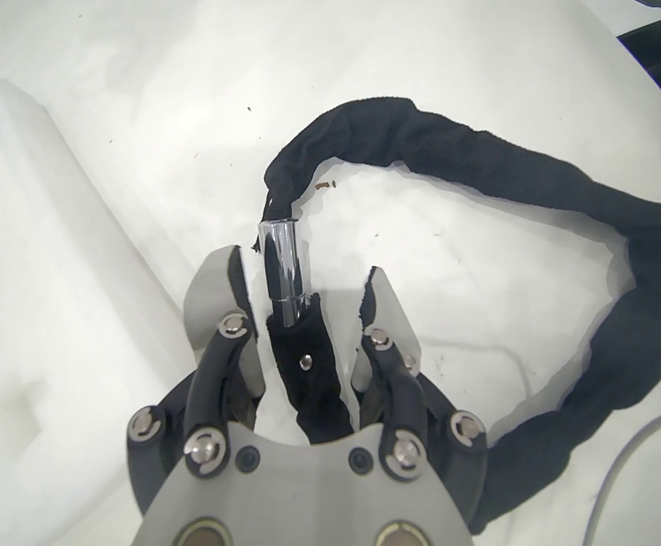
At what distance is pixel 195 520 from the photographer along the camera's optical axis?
0.047m

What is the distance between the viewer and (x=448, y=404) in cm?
7.9

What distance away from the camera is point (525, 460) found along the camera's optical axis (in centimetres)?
10.8

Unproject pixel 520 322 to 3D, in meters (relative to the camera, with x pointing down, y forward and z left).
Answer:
(0.024, 0.134, -0.093)

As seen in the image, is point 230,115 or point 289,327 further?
point 230,115

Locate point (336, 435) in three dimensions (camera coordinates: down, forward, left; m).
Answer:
(0.073, 0.119, -0.003)

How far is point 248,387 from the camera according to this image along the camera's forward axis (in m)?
0.082

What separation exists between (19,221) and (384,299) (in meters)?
0.221

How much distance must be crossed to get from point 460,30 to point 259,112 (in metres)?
0.137

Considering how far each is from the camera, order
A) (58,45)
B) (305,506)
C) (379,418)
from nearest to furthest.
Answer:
(305,506) < (379,418) < (58,45)

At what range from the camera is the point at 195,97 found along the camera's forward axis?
17.6 cm

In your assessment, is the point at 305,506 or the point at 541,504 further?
the point at 541,504

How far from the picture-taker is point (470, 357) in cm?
13.4

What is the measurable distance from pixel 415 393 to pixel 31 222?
22.0cm

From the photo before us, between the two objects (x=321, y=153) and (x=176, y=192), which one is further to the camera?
(x=176, y=192)

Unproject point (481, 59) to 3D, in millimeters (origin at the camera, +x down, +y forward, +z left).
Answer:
(-129, 159, -92)

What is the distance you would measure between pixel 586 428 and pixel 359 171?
15.9 cm

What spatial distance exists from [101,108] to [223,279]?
0.213 metres

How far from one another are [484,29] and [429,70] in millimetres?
47

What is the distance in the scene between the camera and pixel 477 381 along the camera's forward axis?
13.2 centimetres

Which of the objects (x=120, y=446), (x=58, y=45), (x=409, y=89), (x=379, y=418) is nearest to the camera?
(x=379, y=418)

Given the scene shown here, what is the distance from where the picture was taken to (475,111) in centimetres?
15.5

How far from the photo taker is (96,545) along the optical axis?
0.133 m
